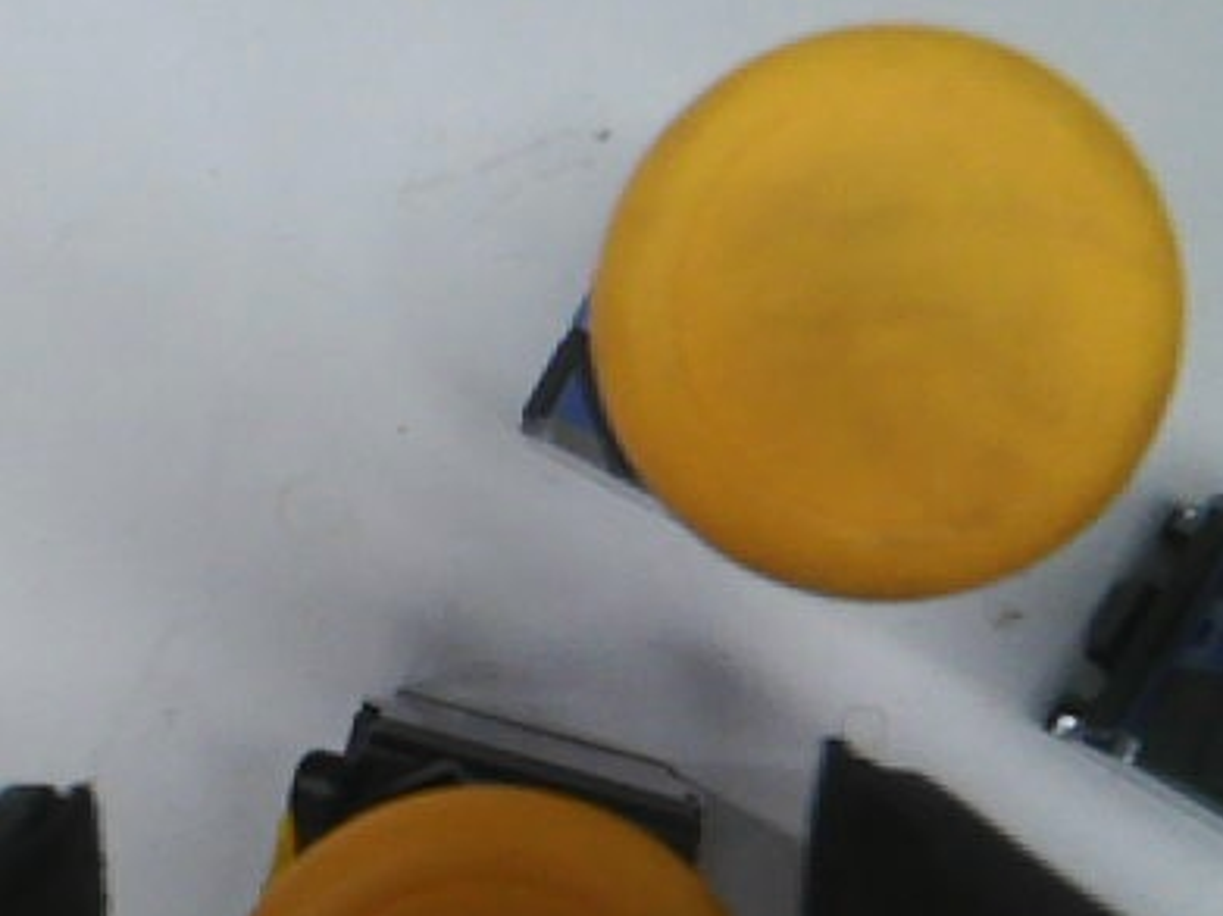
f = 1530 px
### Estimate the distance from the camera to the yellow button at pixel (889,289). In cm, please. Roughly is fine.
10

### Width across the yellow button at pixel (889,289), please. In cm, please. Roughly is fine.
4

